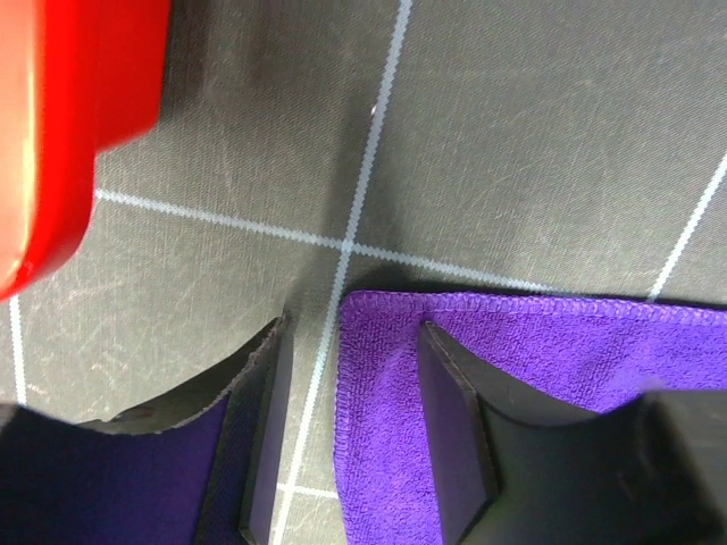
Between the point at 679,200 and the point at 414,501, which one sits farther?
the point at 414,501

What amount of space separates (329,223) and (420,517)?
0.133 metres

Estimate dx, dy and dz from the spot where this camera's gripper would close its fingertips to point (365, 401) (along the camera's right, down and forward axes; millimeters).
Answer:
(4, 28, 14)

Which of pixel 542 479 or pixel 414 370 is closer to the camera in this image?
pixel 542 479

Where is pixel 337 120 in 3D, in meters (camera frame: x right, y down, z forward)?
(-0.008, -0.044, 0.126)

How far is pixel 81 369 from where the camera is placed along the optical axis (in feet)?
0.520

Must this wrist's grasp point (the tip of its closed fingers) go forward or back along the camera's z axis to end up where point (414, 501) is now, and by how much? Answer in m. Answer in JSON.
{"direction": "forward", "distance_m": 0.035}

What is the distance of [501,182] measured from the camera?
0.134 meters

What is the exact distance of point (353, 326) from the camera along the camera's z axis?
0.149m

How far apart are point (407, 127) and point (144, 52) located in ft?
0.224

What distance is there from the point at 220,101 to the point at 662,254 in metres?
0.145

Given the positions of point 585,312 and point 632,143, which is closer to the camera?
point 632,143

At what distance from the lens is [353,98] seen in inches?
4.88

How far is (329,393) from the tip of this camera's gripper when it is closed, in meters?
0.030

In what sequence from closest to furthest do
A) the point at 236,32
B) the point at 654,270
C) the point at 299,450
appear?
the point at 236,32 → the point at 654,270 → the point at 299,450

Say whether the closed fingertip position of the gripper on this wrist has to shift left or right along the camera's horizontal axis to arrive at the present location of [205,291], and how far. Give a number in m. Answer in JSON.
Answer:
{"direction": "left", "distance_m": 0.049}

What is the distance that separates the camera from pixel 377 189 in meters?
0.134

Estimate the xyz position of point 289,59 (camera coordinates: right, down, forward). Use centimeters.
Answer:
(-2.0, -5.8, 12.0)

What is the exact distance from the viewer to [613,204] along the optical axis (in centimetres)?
13.7

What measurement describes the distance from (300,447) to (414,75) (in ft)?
0.454

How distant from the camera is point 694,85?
0.405ft

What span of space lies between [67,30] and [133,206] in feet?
0.303

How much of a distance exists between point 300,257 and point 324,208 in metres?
0.018

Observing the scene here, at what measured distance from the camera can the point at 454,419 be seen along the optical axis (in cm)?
8.7

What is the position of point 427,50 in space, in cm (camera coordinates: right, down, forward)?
(1.7, -6.0, 11.9)

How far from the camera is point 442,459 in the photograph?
3.98 inches

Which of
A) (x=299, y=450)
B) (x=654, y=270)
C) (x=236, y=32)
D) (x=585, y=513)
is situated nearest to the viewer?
(x=585, y=513)
